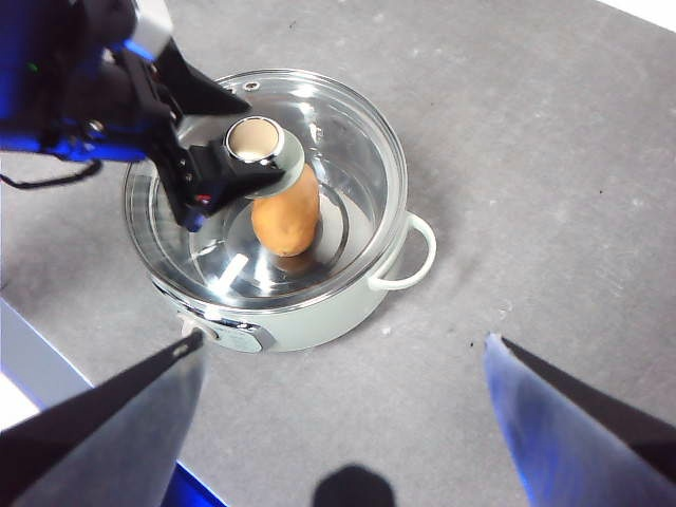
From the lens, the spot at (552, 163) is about 563 millimeters away.
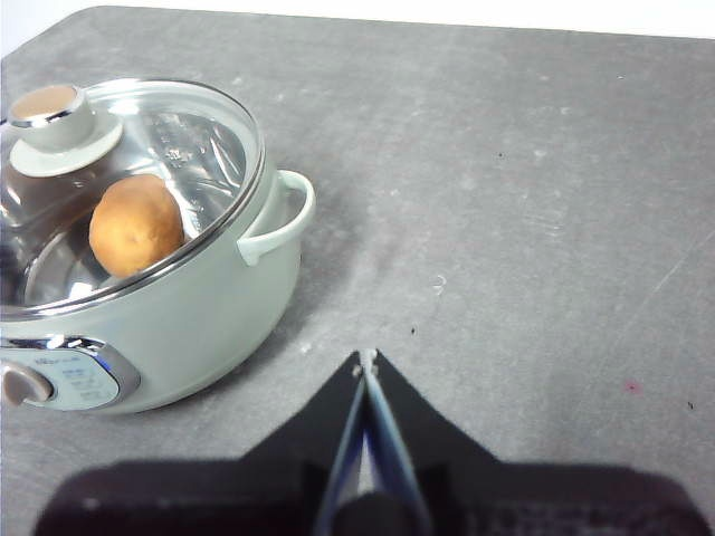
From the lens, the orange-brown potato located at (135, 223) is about 359 millimeters away.
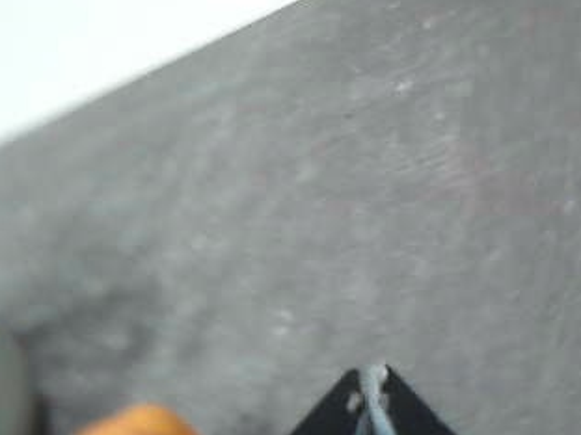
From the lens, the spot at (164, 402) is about 387 millimeters away.
